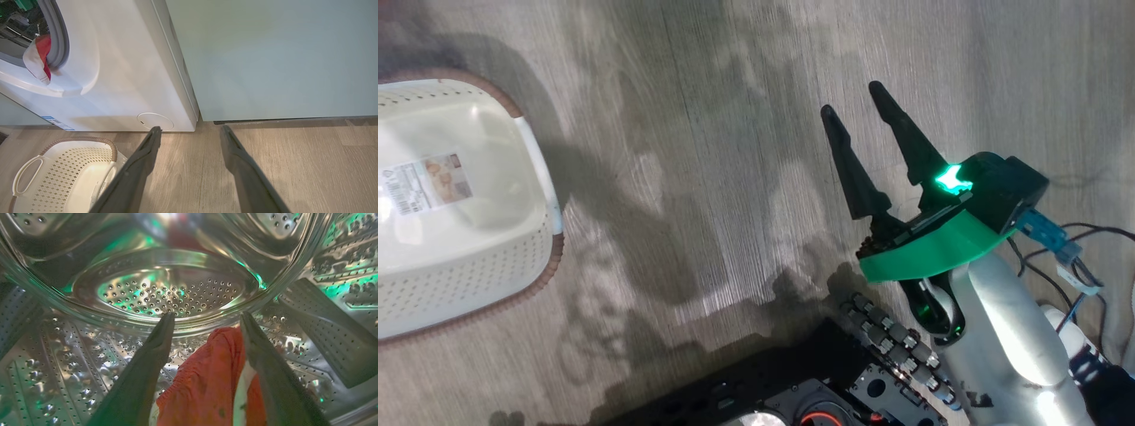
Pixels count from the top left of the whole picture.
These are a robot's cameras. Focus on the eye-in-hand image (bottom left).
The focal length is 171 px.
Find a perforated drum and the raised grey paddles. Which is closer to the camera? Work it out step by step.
Perforated drum: pixel (172, 294), depth ≈ 33.8 cm
Raised grey paddles: pixel (338, 339), depth ≈ 18.8 cm
Compare the depths: 18.8 < 33.8
Answer: raised grey paddles
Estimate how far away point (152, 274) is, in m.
0.309
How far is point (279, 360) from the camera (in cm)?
7.0
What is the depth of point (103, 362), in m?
0.251
